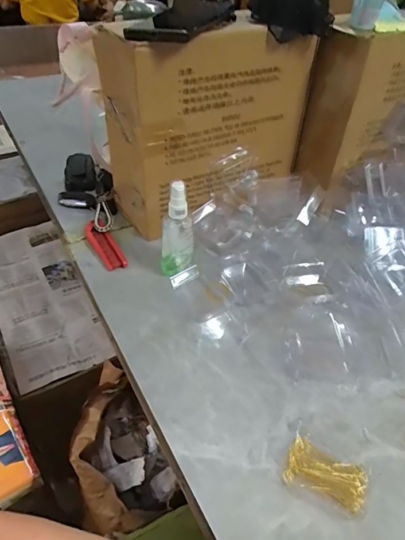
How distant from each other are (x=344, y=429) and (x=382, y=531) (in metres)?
0.089

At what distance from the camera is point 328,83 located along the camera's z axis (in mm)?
583

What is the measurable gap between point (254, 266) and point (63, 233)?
307mm

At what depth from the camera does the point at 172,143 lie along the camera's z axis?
520 millimetres

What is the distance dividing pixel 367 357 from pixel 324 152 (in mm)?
342

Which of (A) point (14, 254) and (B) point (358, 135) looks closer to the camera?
(B) point (358, 135)

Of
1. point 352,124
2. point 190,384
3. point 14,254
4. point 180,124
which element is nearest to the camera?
point 190,384

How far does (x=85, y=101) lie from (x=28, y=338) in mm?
538

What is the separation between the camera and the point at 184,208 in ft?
1.588

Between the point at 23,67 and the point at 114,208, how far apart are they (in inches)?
38.26

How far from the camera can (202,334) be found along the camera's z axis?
467 mm

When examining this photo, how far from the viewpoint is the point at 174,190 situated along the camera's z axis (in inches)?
18.43

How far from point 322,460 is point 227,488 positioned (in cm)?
9.1

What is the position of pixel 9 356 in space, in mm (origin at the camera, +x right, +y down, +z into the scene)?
(-428, 192, 861)

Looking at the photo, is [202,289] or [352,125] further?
[352,125]

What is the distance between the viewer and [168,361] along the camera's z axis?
443mm

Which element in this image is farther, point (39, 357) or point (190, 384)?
point (39, 357)

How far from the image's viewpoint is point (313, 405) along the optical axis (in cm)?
40.5

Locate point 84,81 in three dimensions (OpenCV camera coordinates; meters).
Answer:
(-0.197, -0.315, 0.648)

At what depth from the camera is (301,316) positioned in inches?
19.47

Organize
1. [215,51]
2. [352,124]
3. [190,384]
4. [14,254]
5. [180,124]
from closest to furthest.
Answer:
[190,384], [215,51], [180,124], [352,124], [14,254]

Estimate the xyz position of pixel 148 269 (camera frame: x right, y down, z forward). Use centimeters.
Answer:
(-7.7, -0.1, 55.2)

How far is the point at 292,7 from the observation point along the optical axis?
50.2 cm
